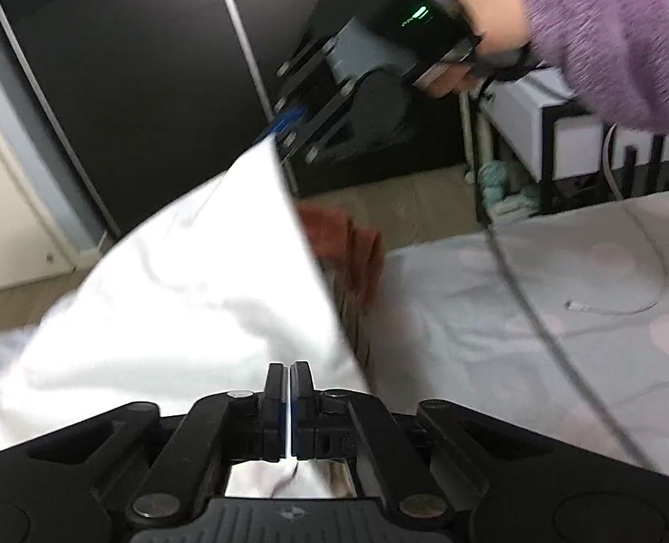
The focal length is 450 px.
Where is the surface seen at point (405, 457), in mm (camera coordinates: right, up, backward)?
(13, -33, -75)

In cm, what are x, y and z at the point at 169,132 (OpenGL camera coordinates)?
(-60.3, 51.9, -154.4)

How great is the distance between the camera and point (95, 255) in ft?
6.181

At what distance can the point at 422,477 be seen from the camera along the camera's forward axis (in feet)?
0.226

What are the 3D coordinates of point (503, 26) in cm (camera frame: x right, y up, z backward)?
(10.7, 14.9, -23.6)

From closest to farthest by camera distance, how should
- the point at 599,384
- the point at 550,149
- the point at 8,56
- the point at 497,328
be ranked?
the point at 599,384
the point at 497,328
the point at 550,149
the point at 8,56

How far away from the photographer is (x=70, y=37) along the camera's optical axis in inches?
48.19

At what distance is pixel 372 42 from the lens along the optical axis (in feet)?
0.769

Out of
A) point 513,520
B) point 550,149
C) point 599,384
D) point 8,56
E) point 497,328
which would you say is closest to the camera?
point 513,520

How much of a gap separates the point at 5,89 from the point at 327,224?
1.586 m

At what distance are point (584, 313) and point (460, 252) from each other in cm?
18.8

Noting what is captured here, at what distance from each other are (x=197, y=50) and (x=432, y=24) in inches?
53.18

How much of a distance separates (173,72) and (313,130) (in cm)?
133.7

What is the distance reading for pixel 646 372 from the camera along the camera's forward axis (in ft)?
1.252

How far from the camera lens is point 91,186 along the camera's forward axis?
5.636 ft

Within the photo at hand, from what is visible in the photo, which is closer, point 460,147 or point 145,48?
point 145,48

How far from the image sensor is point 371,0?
0.208 m

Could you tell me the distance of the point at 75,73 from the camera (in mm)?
1333

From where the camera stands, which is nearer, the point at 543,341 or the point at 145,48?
the point at 543,341

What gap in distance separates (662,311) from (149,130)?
1.642 m

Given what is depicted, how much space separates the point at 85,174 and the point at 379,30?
1.810 metres

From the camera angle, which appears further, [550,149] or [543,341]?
[550,149]

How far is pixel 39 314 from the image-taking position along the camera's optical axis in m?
1.738
